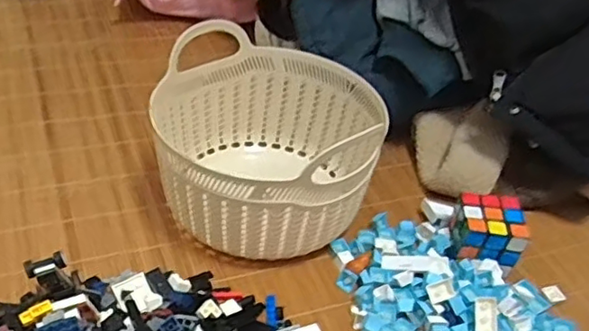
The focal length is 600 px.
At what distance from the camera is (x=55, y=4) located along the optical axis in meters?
0.951

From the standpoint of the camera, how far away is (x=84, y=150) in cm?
69.6

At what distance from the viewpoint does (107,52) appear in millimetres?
878

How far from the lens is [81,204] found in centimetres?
62.8

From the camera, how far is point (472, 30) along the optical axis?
680 mm

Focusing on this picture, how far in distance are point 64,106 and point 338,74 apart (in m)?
0.347

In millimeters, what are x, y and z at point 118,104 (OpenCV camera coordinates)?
(-226, -74, 770)

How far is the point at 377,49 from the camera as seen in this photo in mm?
729

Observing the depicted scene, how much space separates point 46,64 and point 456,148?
1.811 feet

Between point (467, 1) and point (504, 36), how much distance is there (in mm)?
53

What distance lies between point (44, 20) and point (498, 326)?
0.767m

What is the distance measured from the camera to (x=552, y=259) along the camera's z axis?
0.659 meters

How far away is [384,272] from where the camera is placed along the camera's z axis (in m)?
0.589

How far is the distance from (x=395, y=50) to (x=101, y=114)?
0.365 m

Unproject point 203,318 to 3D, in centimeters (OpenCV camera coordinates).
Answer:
(-8.0, 13.6, 50.7)

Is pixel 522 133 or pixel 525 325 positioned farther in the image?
pixel 522 133

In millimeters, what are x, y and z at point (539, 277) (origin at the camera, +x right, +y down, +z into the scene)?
(256, 120, 630)

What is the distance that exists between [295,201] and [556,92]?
309mm

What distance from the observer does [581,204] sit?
0.711 m

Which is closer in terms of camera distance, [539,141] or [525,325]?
[525,325]
